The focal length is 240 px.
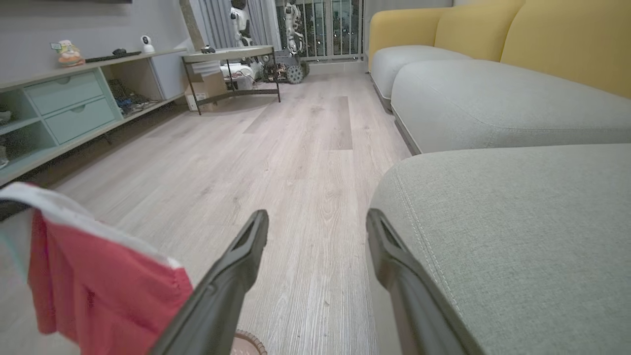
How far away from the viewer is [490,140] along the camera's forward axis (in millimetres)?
612

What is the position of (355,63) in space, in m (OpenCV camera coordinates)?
(0.577, -1.629, 3.493)

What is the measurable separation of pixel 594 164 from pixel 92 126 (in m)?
2.049

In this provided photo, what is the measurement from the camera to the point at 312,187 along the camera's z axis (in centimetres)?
106.2

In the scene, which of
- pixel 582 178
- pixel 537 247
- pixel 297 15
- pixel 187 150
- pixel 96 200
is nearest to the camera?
pixel 537 247

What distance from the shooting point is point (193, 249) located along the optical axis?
2.636 feet

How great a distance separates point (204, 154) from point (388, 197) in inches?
51.04

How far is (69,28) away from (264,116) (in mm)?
1436

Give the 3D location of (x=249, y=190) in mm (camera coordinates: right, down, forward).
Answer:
(-288, 55, 1085)

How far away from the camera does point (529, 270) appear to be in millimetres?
238

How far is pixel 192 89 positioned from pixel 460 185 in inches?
87.70

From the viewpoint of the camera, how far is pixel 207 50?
2.262 m

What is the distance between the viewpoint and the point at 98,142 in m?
1.818

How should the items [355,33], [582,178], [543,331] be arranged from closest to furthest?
[543,331] < [582,178] < [355,33]

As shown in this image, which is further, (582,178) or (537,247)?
(582,178)

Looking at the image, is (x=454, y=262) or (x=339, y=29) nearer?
(x=454, y=262)

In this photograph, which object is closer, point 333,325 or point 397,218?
point 397,218

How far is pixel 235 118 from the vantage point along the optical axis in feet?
6.612

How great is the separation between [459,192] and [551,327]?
0.196 metres

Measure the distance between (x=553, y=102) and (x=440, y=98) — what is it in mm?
313

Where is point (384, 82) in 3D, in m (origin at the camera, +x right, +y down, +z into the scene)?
(0.502, -0.686, 1.770)

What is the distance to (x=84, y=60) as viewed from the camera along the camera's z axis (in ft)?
5.163

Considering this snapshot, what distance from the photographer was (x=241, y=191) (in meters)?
1.083
